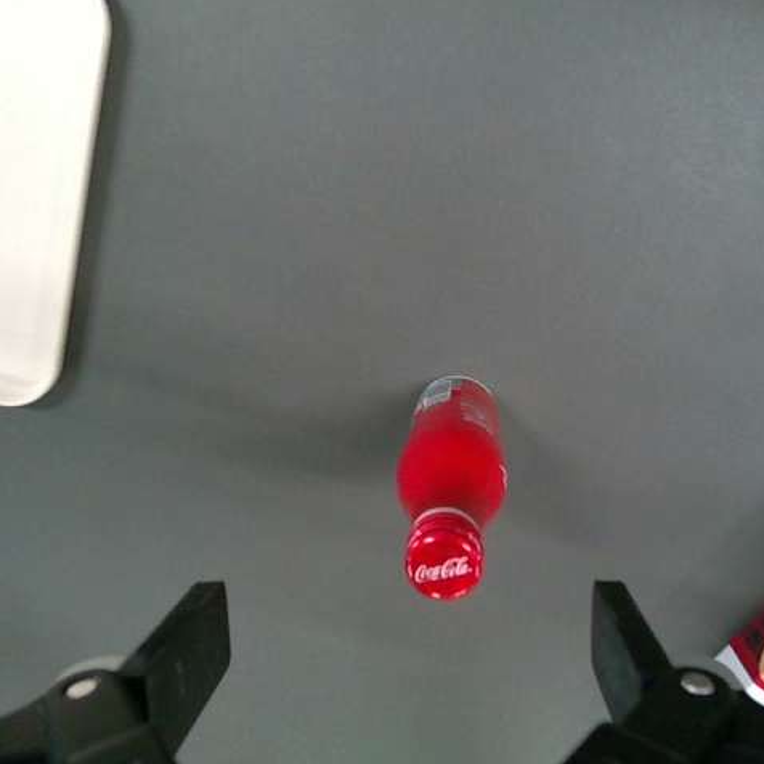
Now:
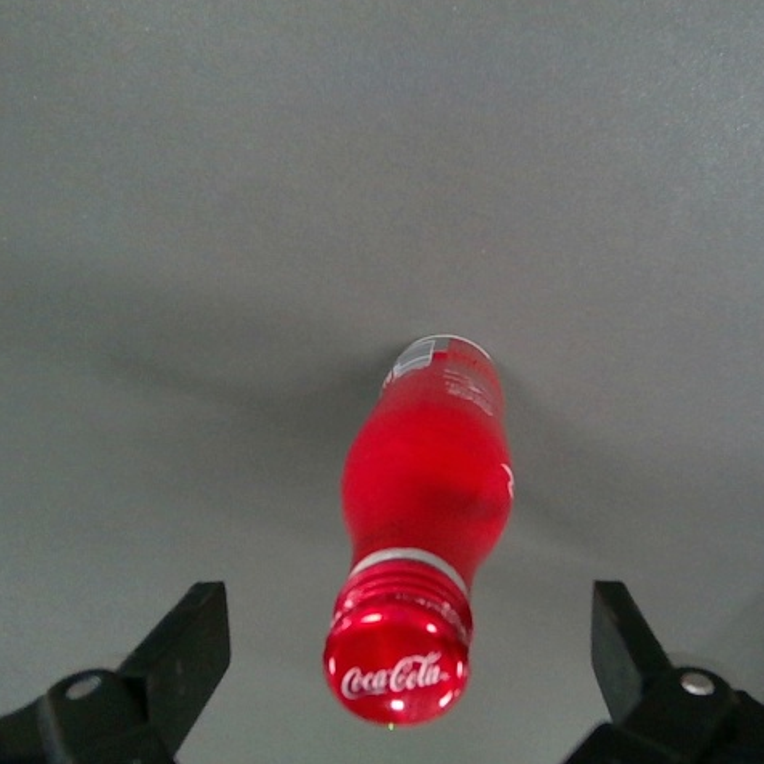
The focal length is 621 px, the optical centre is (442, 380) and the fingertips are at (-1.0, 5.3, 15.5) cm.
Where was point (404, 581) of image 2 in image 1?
[448, 521]
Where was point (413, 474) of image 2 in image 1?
[446, 469]
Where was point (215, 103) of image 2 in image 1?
[298, 211]
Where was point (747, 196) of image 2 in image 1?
[675, 280]
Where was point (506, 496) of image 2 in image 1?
[502, 486]
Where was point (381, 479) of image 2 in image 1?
[425, 472]
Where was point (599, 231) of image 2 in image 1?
[570, 304]
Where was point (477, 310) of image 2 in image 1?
[481, 359]
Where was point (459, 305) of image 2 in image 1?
[468, 355]
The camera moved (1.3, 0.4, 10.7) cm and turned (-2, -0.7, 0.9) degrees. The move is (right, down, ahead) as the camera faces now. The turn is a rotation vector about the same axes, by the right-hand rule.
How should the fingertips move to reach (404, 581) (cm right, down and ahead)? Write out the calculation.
Same point in image 1: (448, 521)
Lens distortion: small
With the camera's turn undone = (448, 521) rotated by (2, 0.7, -0.9) degrees = (458, 498)
Parallax in y = 498 − 581 = -83 px
Pixels from centre = 498 − 380 = 118 px
Depth = (focal length × move down − pixels from centre × move ahead) ÷ parallax = (621 × 0.4 − 118 × 10.7) ÷ (-83) = (248.4 − 1262.6) ÷ (-83) = -1014.2 ÷ (-83) = 12.2 cm
Right of the camera = (x − centre x) × depth ÷ focal length = (404 − 442) × 12.2 ÷ 621 = -0.7 cm
Down from the camera = (y − centre y) × depth ÷ focal length = (581 − 380) × 12.2 ÷ 621 = 3.9 cm
From the fingertips = (right, down, depth) − fingertips = (-0.7, 3.9, 12.2) − (-1.0, 5.3, 15.5) = (0.3, -1.4, -3.3) cm
Between the fingers? maybe
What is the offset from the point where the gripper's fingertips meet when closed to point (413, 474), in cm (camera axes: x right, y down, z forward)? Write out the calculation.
Same point in image 1: (446, 469)
Lens distortion: small
With the camera's turn undone = (446, 469) rotated by (2, 0.7, -0.9) degrees = (455, 447)
Parallax in x = 455 − 413 = 42 px
Pixels from centre = 455 − 442 = 13 px
Depth = (focal length × move right − pixels from centre × move ahead) ÷ parallax = (621 × 1.3 − 13 × 10.7) ÷ 42 = (807.3 − 139.1) ÷ 42 = 668.2 ÷ 42 = 15.9 cm
Right of the camera = (x − centre x) × depth ÷ focal length = (413 − 442) × 15.9 ÷ 621 = -0.7 cm
Down from the camera = (y − centre y) × depth ÷ focal length = (474 − 380) × 15.9 ÷ 621 = 2.4 cm
From the fingertips = (right, down, depth) − fingertips = (-0.7, 2.4, 15.9) − (-1.0, 5.3, 15.5) = (0.3, -2.9, 0.4) cm
Between the fingers? no
